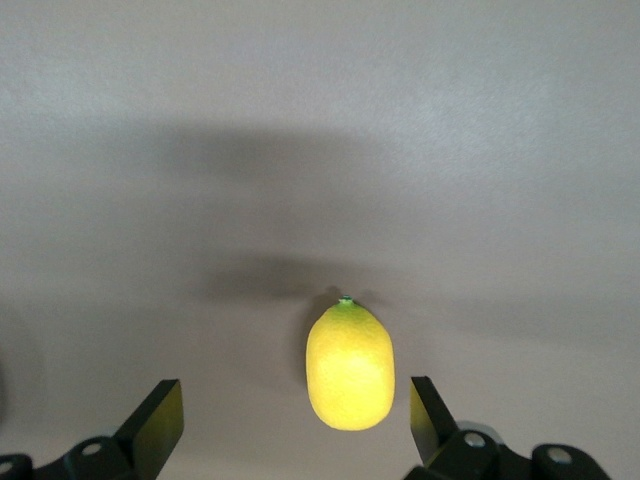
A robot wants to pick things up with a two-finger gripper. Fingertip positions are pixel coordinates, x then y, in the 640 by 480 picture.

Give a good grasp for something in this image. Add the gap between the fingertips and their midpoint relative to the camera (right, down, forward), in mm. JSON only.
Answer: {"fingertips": [[293, 365], [409, 355]], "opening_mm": 78, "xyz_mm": [19, 80, 260]}

